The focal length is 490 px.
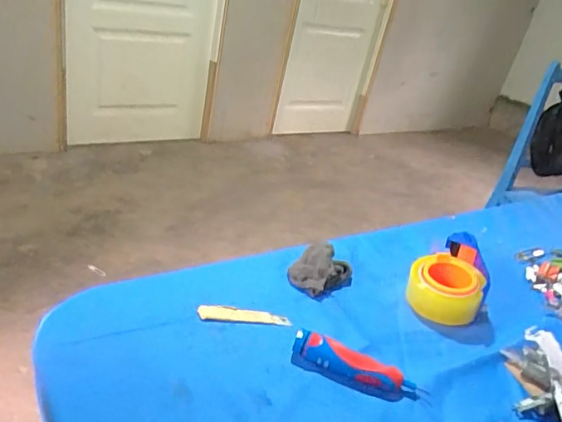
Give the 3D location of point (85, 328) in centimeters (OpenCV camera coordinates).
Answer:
(-23.2, 13.9, 56.6)

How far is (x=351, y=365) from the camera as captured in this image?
56.8 centimetres

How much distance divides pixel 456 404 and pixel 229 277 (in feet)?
1.07

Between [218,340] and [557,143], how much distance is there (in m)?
1.55

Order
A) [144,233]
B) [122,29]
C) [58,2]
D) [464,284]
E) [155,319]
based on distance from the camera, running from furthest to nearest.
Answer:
[122,29]
[58,2]
[144,233]
[464,284]
[155,319]

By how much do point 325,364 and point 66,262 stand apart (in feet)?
4.29

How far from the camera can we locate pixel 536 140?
170.1cm

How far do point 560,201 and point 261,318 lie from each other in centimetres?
95.0

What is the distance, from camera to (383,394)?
56.0 cm

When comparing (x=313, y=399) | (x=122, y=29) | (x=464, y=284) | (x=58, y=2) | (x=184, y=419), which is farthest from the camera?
(x=122, y=29)

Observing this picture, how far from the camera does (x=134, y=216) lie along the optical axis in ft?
6.45

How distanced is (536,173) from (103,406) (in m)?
1.76

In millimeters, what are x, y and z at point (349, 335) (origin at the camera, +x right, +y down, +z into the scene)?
(89, 162, 643)

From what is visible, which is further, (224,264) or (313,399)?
(224,264)

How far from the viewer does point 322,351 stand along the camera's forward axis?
1.884 ft

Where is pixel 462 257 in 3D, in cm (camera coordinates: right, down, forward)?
(28.2, 7.2, 78.2)

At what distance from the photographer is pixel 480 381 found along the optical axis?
0.61 metres

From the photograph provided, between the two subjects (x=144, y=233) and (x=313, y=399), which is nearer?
(x=313, y=399)

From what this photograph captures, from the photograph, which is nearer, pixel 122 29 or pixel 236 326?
pixel 236 326

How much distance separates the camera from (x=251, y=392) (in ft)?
1.73

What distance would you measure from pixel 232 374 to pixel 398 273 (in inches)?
13.96

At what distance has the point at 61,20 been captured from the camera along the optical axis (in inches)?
84.96

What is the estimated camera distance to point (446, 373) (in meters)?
0.61
